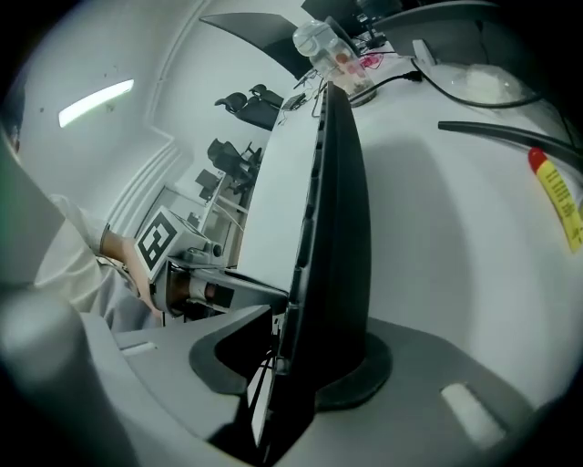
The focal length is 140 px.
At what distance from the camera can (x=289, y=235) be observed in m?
0.201

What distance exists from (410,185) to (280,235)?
181mm

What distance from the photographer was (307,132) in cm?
30.6

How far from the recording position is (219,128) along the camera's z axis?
218.3cm

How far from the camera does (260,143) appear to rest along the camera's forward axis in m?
2.584

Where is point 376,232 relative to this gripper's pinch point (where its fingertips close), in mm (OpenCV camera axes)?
(84, -58, 6)

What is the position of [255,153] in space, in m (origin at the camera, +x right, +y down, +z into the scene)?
(-0.693, -1.651, 2.436)

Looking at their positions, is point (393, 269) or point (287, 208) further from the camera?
point (287, 208)

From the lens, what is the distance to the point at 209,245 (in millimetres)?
166

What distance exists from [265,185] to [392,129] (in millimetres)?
313

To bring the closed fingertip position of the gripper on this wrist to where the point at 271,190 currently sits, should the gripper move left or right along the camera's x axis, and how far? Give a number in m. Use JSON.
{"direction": "left", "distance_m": 0.038}

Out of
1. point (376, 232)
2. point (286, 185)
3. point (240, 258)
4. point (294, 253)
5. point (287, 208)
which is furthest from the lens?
point (240, 258)

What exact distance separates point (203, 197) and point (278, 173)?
2865mm

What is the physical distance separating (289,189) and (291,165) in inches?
3.07

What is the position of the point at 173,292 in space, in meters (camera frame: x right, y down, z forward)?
(-0.121, 0.057, 0.112)

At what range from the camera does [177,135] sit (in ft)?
6.802

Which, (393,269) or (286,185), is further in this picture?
(286,185)

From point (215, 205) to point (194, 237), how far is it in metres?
2.864

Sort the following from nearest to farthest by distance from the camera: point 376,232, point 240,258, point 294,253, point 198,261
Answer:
point 376,232 < point 198,261 < point 294,253 < point 240,258

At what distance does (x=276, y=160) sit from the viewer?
388 millimetres

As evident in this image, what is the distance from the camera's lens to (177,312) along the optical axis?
0.110m

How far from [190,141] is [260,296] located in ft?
12.277

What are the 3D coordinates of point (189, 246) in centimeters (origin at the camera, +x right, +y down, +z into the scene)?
(-11.3, 1.0, 13.3)

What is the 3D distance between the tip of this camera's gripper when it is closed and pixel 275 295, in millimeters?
25

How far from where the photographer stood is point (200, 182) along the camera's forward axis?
2434 millimetres

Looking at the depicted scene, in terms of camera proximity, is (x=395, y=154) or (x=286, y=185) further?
(x=286, y=185)
